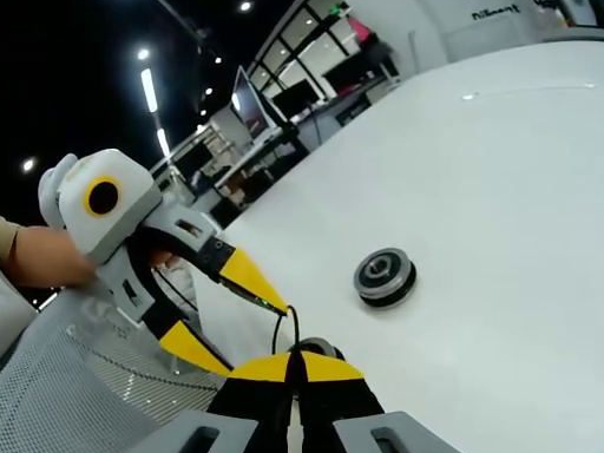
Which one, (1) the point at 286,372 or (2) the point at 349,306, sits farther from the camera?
(2) the point at 349,306

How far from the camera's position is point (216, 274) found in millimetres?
143

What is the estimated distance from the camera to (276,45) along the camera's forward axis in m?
3.035

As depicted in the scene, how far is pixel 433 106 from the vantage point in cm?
41.8

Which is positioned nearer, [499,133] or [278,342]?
[278,342]

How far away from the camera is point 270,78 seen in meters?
3.599

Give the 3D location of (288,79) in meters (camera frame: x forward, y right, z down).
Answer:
(3.467, -0.202, -2.338)

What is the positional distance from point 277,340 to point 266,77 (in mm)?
4360

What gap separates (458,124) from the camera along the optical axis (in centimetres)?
29.6

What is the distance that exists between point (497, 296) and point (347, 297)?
0.112 m

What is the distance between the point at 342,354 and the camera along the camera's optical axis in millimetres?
140

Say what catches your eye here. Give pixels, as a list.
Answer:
- thin black rubber ring [277, 330]

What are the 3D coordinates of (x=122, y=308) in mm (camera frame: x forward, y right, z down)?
(128, -119, 55)

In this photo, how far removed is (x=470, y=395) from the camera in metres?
0.076

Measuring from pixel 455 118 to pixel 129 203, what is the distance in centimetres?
43.1

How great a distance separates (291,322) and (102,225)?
16.5cm

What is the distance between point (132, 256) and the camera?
0.150 m

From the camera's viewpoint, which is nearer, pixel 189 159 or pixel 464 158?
pixel 464 158
